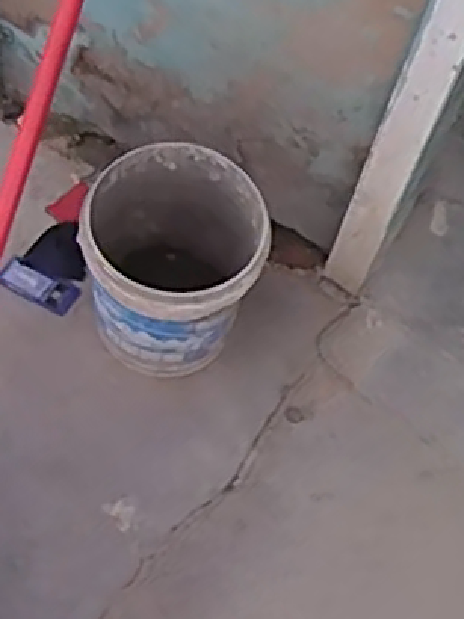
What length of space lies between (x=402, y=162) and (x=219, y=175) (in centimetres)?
30.4

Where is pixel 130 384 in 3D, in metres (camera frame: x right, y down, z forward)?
(-0.188, 0.137, 1.682)

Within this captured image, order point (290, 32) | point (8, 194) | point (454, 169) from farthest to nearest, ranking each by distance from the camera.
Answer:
point (454, 169)
point (290, 32)
point (8, 194)

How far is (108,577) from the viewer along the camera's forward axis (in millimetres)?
1527

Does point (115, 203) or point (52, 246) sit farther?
point (52, 246)

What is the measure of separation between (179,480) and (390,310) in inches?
20.66

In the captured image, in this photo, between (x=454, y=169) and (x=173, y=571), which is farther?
(x=454, y=169)

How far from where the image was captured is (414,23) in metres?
1.334

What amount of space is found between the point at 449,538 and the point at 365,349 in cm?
36.5

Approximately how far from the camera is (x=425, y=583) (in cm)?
157.6

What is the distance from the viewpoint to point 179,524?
1593mm

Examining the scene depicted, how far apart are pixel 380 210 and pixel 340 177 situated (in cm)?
9.7

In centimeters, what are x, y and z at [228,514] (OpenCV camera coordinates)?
(-0.7, 35.5, 161.1)

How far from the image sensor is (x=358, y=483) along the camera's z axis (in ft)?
5.398

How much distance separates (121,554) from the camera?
154.7 centimetres

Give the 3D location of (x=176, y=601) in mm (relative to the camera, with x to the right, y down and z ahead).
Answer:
(-94, 480, 1524)

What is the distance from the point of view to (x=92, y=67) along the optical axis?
69.99 inches

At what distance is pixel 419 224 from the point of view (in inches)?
73.90

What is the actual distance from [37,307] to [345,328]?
594 millimetres

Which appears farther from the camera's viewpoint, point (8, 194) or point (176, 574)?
point (176, 574)

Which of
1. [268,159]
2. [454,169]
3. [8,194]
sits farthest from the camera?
[454,169]

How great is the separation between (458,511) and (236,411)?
1.391 ft

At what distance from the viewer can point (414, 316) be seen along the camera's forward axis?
1772 millimetres
